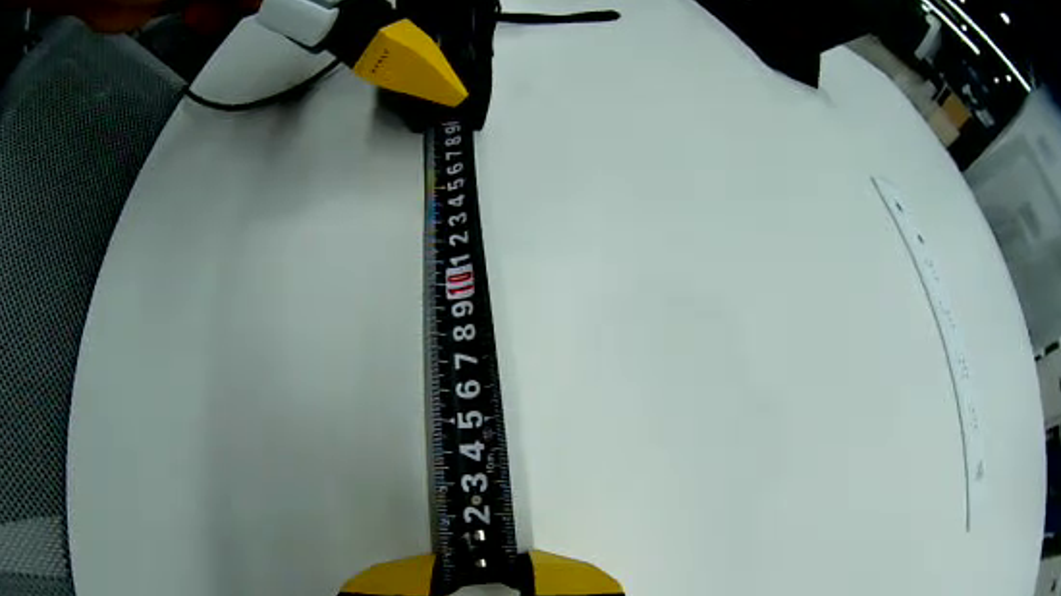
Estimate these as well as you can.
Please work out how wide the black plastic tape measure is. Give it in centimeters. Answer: Around 2.3 centimeters
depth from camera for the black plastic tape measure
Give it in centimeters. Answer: Around 11.5 centimeters
